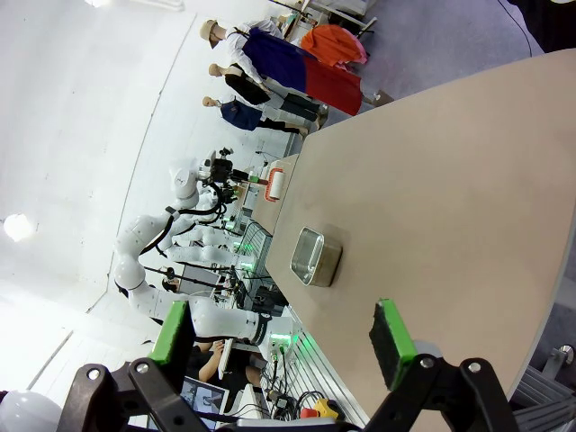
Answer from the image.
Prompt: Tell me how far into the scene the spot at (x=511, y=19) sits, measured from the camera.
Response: 4.4 feet

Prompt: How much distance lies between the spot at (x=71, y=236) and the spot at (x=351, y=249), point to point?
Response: 16.3 feet

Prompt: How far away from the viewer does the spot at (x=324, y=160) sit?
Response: 3.5 feet

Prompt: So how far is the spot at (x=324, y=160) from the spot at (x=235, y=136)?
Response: 13.2 feet

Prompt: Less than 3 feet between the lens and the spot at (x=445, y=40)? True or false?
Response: False

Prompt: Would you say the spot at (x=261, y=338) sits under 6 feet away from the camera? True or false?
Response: True

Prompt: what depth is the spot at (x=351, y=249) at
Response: 2.3 feet

